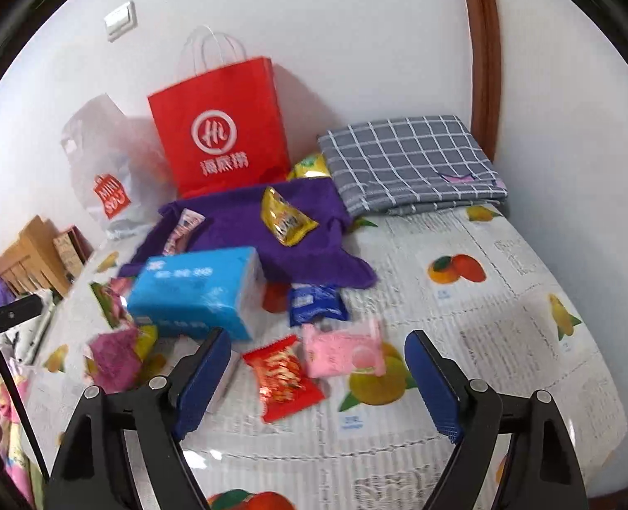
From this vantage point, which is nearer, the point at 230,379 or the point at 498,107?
the point at 230,379

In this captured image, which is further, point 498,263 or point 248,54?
point 248,54

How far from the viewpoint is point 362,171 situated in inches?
16.57

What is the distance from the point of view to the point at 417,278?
285mm

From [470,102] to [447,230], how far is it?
15.55 inches

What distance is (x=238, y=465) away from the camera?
0.150 meters

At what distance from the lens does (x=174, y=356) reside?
0.790 feet

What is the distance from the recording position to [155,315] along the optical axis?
237 millimetres

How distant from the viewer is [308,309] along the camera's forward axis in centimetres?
25.5

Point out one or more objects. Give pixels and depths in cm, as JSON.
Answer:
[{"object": "pink packet", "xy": [341, 350], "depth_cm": 20.8}, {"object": "red packet", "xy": [281, 381], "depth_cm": 19.3}]

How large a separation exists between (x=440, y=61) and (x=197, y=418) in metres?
0.674

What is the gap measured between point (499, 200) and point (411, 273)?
30.2 cm

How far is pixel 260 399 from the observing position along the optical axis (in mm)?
199

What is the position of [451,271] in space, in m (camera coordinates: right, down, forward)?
(0.171, 0.019, 0.285)

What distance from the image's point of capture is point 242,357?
0.716ft

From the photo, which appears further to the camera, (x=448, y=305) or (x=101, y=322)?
(x=101, y=322)

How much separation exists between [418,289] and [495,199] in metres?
0.303

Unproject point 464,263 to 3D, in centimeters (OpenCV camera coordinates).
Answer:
(19.6, 1.0, 29.1)
